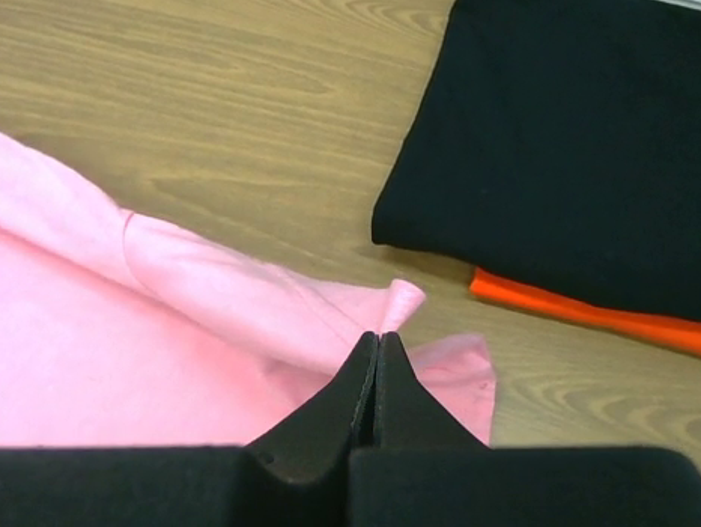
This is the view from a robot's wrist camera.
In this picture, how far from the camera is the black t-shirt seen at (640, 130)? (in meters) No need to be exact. 0.33 metres
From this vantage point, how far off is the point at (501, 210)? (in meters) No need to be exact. 0.32 metres
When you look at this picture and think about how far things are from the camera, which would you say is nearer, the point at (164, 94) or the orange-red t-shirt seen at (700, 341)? the orange-red t-shirt seen at (700, 341)
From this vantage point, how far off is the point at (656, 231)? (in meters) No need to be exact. 0.30 metres
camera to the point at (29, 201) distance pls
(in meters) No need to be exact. 0.36 metres
